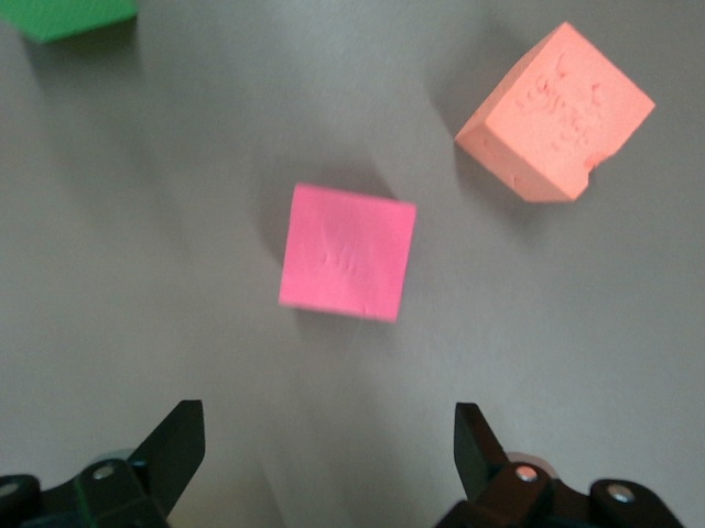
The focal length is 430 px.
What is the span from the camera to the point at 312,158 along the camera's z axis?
26.3 centimetres

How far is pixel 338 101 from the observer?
258 millimetres

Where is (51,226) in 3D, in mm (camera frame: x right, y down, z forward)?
(-190, -27, 264)

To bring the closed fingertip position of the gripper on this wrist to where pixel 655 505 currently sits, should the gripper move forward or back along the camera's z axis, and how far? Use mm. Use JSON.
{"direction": "back", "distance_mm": 72}

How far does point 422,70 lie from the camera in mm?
256

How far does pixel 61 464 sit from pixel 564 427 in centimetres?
34.8

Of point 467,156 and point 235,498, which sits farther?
point 235,498

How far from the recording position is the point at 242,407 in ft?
0.940

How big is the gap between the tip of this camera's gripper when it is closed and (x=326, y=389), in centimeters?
12.4

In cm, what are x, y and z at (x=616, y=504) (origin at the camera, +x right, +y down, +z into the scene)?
(5.6, 5.1, 9.1)

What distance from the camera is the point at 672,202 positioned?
0.896ft

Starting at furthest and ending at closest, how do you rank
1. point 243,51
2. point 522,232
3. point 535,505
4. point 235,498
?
point 235,498
point 522,232
point 243,51
point 535,505

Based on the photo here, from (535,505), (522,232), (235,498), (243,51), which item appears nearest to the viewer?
(535,505)

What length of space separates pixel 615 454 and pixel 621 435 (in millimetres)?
16

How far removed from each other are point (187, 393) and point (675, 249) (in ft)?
1.104

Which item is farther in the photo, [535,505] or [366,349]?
[366,349]

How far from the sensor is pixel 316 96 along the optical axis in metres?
0.257

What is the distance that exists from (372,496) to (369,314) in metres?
0.160

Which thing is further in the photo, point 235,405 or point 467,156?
point 235,405

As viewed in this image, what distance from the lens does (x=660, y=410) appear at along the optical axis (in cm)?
29.6

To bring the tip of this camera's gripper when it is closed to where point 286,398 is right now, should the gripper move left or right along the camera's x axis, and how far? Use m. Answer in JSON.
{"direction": "left", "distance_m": 0.036}

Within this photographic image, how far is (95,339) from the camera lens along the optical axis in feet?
0.906

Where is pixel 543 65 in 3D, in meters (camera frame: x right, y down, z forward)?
(0.090, -0.098, 0.203)

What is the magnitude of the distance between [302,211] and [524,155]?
113 mm

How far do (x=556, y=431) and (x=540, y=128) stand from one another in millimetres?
209

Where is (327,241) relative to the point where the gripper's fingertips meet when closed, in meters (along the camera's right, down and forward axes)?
(-0.004, -0.076, 0.048)

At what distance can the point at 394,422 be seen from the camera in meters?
0.292
